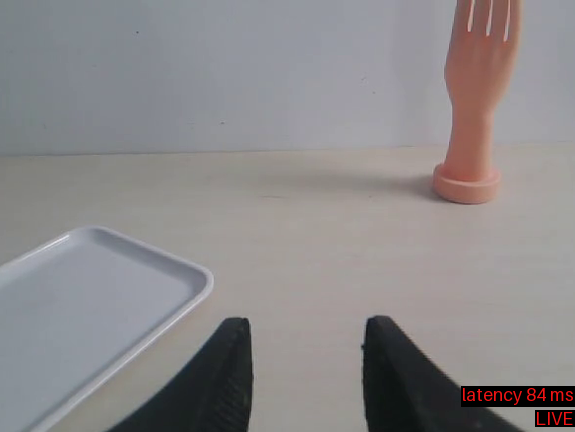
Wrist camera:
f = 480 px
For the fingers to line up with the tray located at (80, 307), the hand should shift 0.187 meters to the left.
